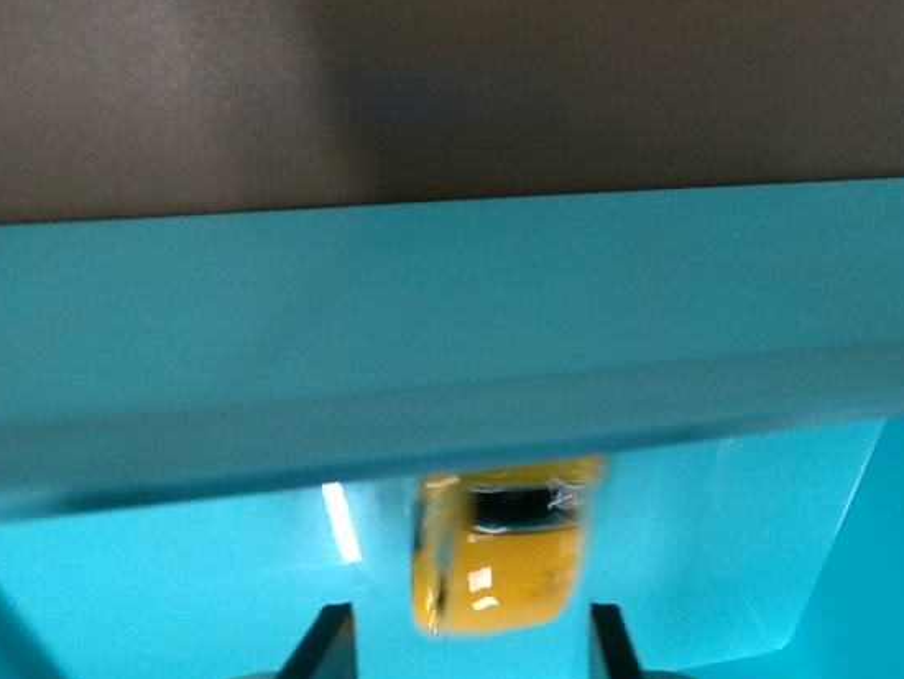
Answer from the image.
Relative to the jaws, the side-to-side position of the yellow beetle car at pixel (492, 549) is 0.5 centimeters to the right.
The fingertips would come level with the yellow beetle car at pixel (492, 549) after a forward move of 0.6 centimeters.
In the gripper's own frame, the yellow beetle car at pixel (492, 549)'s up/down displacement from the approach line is 2.0 centimeters up.
